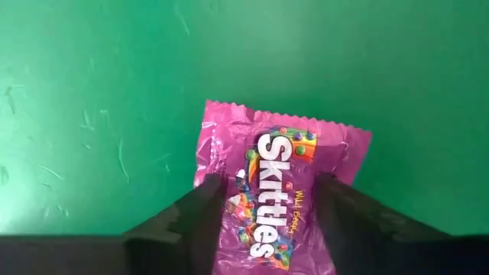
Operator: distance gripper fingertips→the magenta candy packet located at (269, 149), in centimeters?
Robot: 2.4 centimeters
